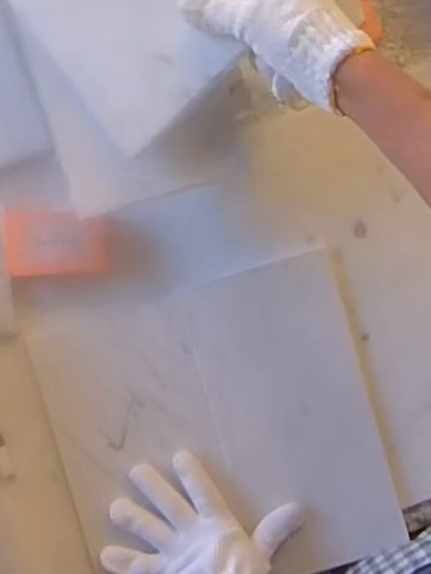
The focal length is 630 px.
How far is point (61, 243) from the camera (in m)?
0.58
